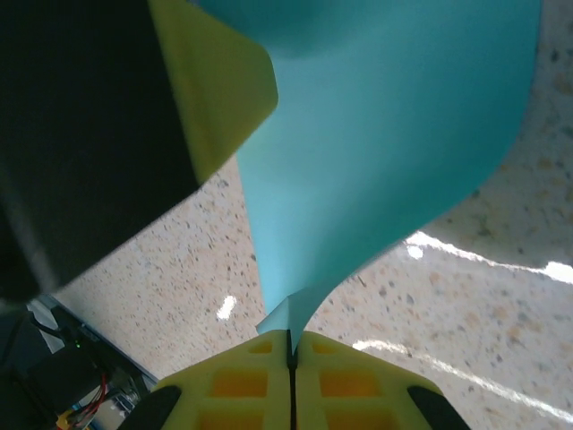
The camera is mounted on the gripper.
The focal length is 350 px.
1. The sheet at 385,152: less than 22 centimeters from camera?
Yes.
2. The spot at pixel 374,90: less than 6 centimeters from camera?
No.
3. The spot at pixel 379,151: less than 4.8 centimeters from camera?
No.
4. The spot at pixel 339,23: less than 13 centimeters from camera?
Yes.
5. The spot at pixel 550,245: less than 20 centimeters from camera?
Yes.
